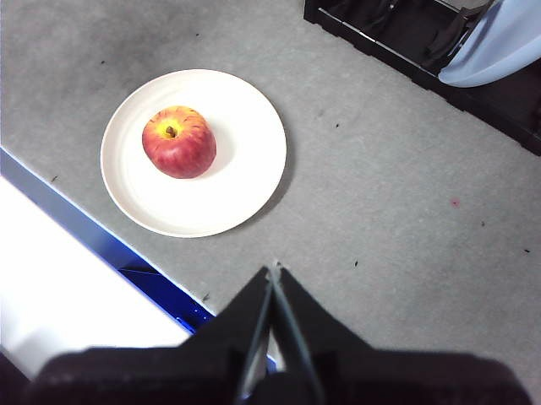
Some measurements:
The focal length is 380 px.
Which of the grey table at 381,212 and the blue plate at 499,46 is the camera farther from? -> grey table
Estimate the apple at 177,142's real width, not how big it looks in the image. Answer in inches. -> 2.6
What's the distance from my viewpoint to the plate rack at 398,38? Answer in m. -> 0.491
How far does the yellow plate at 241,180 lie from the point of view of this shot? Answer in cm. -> 43.0
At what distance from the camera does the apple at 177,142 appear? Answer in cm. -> 37.0
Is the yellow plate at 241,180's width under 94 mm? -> no
